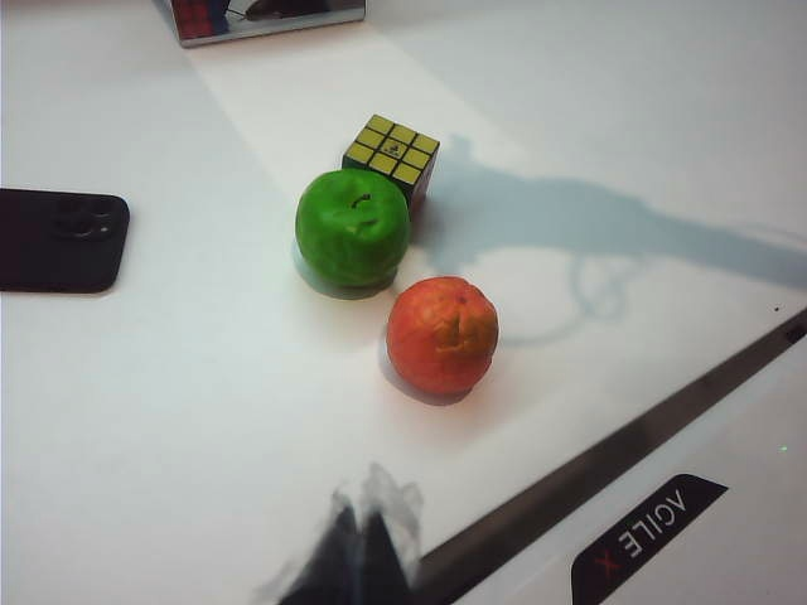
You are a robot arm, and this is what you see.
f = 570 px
fingertip-to-apple at (444,322) lateral offset: right: 2.5 cm
the black phone L/R of the gripper: left
the apple at (444,322) axial distance ahead of gripper: 22.4 cm
